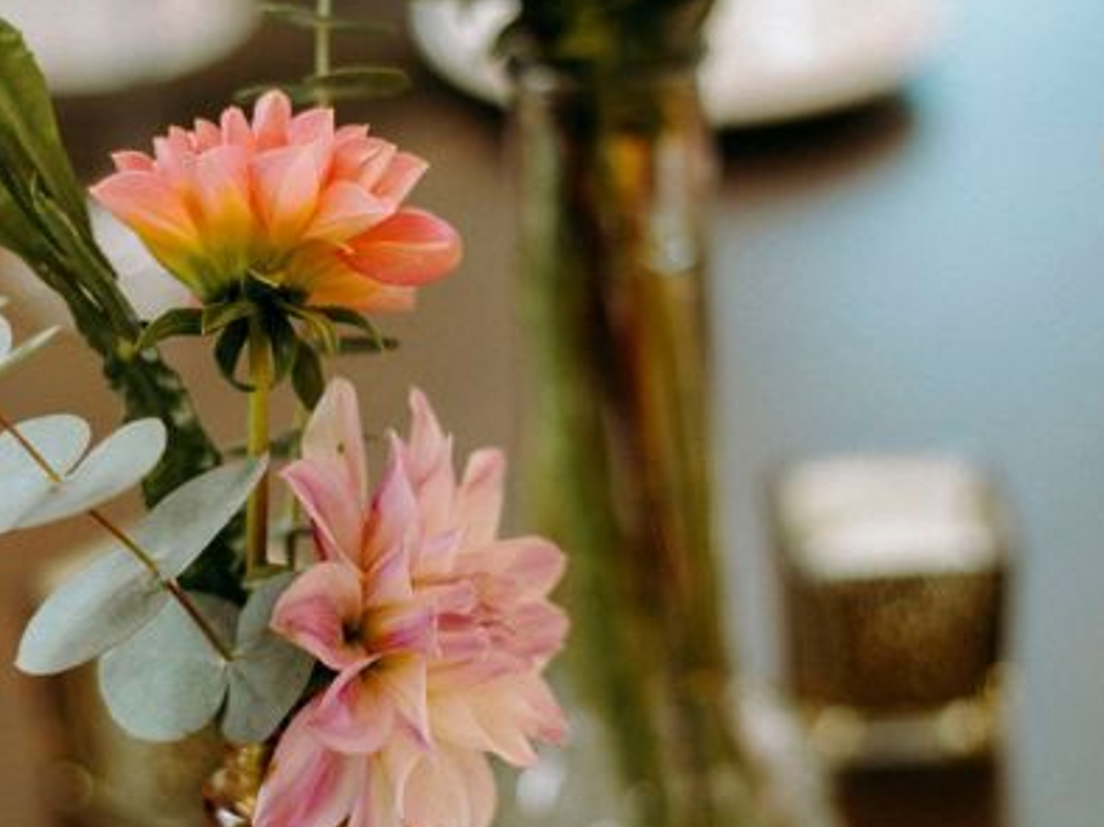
How far do you reckon the white plate seen at column 763, row 26 is from the floral centerpiece seen at column 267, row 660, in centimetres? Format: JSON

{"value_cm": 69.2}

How far do you reckon the surface at column 676, row 696 is from the clear glass bud vase seen at column 648, row 671, in centimetres? Format: JSON

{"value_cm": 1.1}

How far do you reckon the surface at column 1007, row 203 is from the surface at column 292, row 301, in centimetres? Format: JSON

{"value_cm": 61.3}

Farther one, the floral centerpiece seen at column 267, row 660 or the clear glass bud vase seen at column 648, row 671? Format: JSON

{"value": "clear glass bud vase"}

